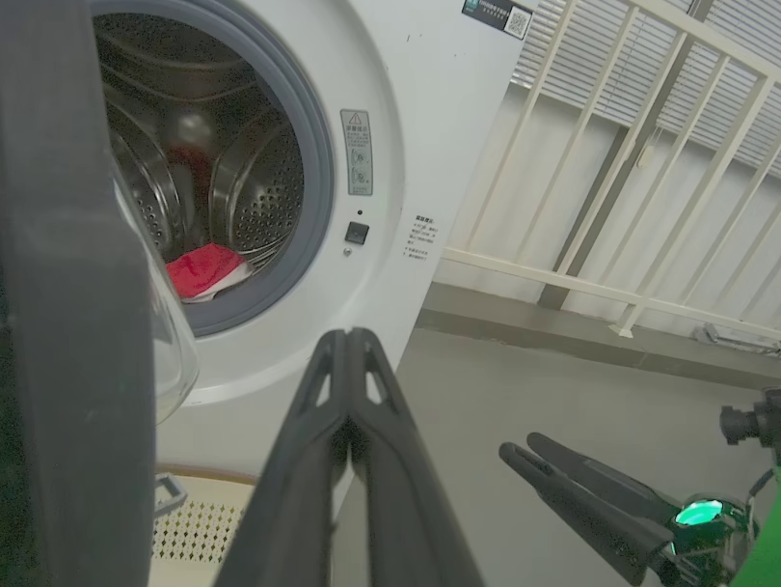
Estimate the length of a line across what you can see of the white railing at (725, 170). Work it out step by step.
Real span: about 84.1 cm
Endpoints: (664, 311), (773, 63)
Span in pixels = sqrt((773 - 664)^2 + (311 - 63)^2) = 271 px
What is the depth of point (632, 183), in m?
1.485
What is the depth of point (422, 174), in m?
0.448
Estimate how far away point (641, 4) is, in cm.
125.1
